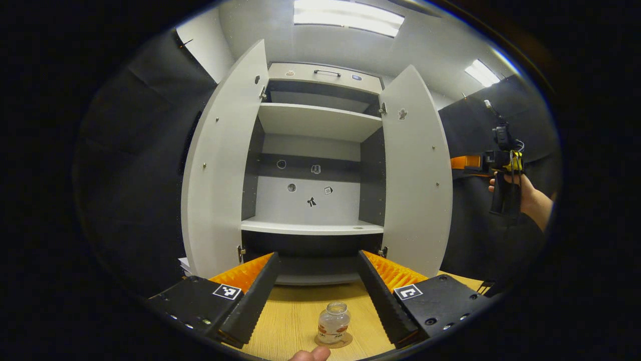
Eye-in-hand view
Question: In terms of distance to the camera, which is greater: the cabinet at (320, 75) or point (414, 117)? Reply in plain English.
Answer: My answer is the cabinet at (320, 75).

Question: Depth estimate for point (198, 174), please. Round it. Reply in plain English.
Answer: That's 17 cm.

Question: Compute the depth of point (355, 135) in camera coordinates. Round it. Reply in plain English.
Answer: 68 cm or so.

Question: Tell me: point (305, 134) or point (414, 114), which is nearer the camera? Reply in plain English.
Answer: Looks like point (414, 114).

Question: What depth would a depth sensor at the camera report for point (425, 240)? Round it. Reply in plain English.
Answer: 30 cm.

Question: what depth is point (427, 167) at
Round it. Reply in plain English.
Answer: I'd say 32 cm.

